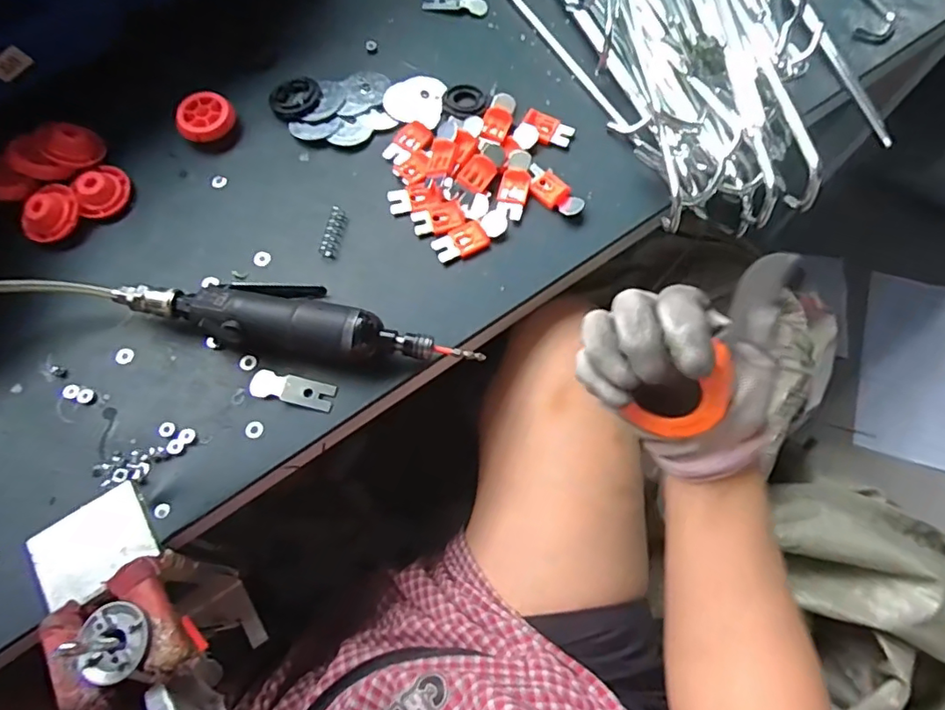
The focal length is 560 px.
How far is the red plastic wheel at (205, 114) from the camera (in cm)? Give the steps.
Endpoints: (174, 117), (236, 117)
Actual span ≈ 5.5 cm
Span in the image = 236 - 174 = 62 px
Distance from the camera = focal length · actual span / span in the image = 560 · 5.5 / 62 = 49.7 cm
